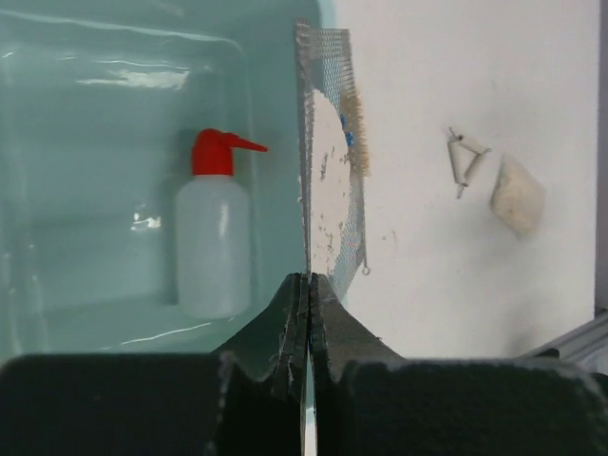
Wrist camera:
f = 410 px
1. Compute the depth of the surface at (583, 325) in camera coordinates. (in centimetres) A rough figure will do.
Looks like 73 cm.
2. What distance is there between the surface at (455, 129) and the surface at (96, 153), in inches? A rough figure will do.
approx 16 in
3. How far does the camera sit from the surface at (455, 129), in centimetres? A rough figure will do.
It's roughly 52 cm from the lens.
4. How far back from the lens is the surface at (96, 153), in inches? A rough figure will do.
It's 13 in away.
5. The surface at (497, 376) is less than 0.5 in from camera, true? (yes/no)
No.
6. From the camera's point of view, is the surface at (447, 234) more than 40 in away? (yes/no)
No.
